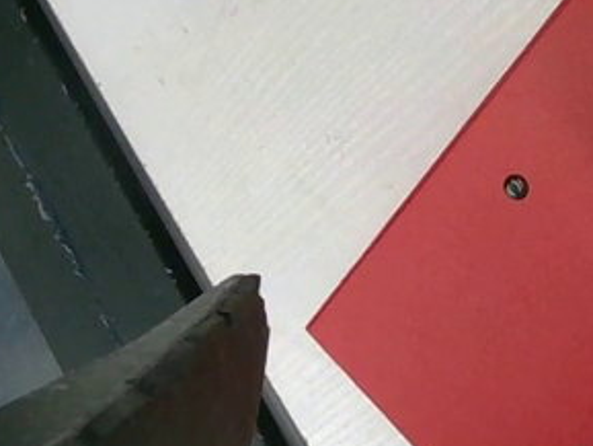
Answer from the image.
Is the surface at 284,5 at less than 30 inches from the camera? Return a boolean. -> true
Determine whether the surface at 436,410 is positioned farther from the camera than the surface at 183,188. Return a boolean. -> false
Hey, which is nearer the camera, the surface at 173,107 or the surface at 460,118? -> surface at 460,118
Say the depth of the surface at 528,89. In inches, please. Round it. Just the number. -> 10
